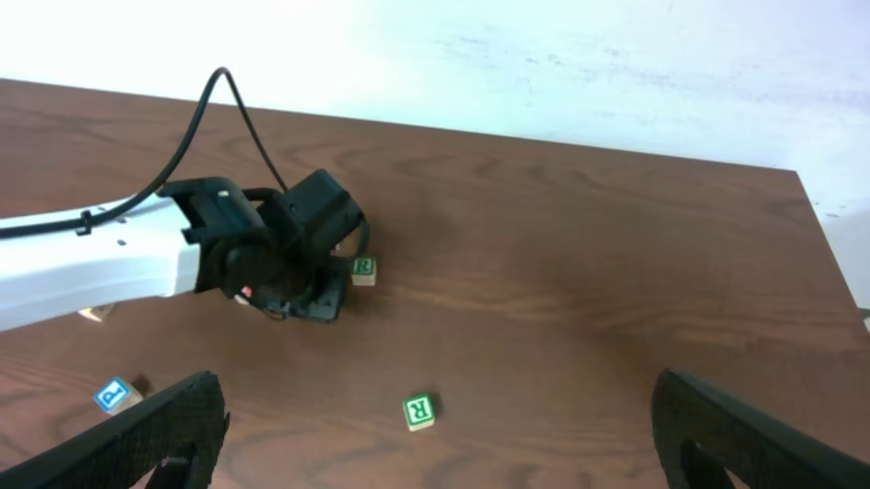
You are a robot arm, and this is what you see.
wrist-cam TCP alignment to the block at x=418, y=405 ... 1.7 centimeters to the left, 30.9 centimeters down.
axial distance tip to the block at x=418, y=405 ... 31.0 centimeters.
